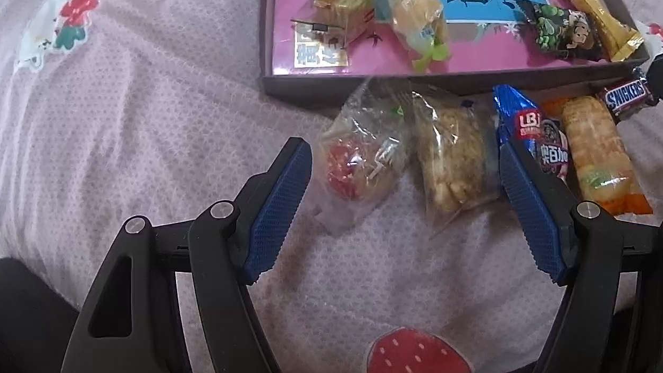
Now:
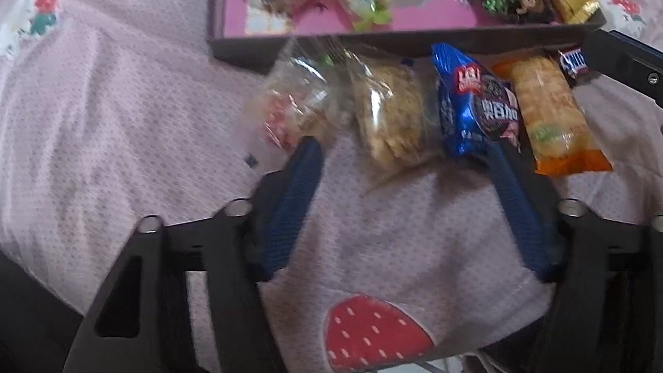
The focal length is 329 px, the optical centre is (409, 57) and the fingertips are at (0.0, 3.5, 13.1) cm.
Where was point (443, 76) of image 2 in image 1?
[504, 120]
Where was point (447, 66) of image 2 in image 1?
[508, 110]
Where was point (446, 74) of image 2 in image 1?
[506, 117]
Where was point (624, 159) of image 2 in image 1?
[657, 196]
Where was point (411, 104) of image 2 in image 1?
[475, 149]
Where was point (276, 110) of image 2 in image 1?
[343, 160]
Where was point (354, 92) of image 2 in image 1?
[419, 134]
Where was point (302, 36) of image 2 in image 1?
[369, 80]
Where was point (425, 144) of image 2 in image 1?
[485, 189]
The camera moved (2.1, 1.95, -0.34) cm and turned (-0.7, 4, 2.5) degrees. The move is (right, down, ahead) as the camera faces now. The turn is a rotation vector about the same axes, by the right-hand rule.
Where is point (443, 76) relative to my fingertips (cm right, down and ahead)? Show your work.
In image 1: (504, 120)
Lens distortion: too large to triangulate
Estimated depth ≈ 17.6 cm
Right of the camera = (x − centre x) × depth ÷ focal length = (443 − 409) × 17.6 ÷ 329 = 1.8 cm
Down from the camera = (y − centre y) × depth ÷ focal length = (76 − 57) × 17.6 ÷ 329 = 1.0 cm
From the fingertips = (right, down, depth) − fingertips = (1.8, 1.0, 17.6) − (0.0, 3.5, 13.1) = (1.8, -2.5, 4.5) cm
Would closing now pinch that exact spot? no
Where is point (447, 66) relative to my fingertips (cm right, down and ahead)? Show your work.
In image 1: (508, 110)
Lens distortion: too large to triangulate
Estimated depth ≈ 17.7 cm
Right of the camera = (x − centre x) × depth ÷ focal length = (447 − 409) × 17.7 ÷ 329 = 2.0 cm
Down from the camera = (y − centre y) × depth ÷ focal length = (66 − 57) × 17.7 ÷ 329 = 0.5 cm
From the fingertips = (right, down, depth) − fingertips = (2.0, 0.5, 17.7) − (0.0, 3.5, 13.1) = (2.0, -3.0, 4.6) cm
Would closing now pinch that exact spot? no
